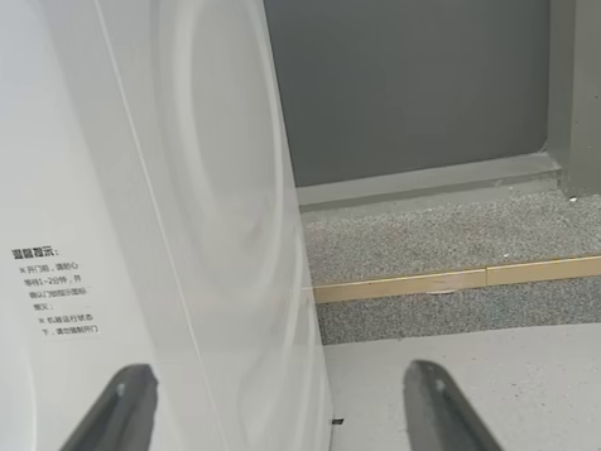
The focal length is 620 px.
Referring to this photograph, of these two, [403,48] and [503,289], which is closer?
[503,289]

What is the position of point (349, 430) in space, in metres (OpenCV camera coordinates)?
(0.065, 0.282, 0.834)

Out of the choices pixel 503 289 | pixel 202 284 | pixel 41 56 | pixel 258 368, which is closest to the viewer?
pixel 41 56

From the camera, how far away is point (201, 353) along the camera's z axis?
0.364 meters

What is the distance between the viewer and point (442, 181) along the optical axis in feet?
3.908

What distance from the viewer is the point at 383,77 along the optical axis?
3.711 ft

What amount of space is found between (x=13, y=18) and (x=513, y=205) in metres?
1.020

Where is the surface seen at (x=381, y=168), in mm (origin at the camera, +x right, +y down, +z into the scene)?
(150, -104, 1199)

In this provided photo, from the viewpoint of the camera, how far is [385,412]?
86.1cm

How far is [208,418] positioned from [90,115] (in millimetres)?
193

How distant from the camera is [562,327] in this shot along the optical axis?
982mm

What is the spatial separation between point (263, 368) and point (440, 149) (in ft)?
2.566

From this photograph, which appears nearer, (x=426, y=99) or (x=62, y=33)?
(x=62, y=33)

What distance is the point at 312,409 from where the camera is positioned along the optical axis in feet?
2.307

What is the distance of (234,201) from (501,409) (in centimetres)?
55.4

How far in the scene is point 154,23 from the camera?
347 millimetres

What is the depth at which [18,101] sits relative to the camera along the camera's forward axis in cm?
25.8

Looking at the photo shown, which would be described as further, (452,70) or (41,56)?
(452,70)

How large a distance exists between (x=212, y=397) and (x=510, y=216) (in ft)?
2.785

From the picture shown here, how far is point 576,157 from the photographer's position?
109.5 cm

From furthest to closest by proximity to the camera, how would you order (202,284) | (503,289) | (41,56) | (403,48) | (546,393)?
(403,48), (503,289), (546,393), (202,284), (41,56)

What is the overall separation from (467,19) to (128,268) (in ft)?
3.095

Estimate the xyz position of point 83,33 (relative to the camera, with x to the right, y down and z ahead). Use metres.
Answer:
(-0.094, -0.082, 0.274)
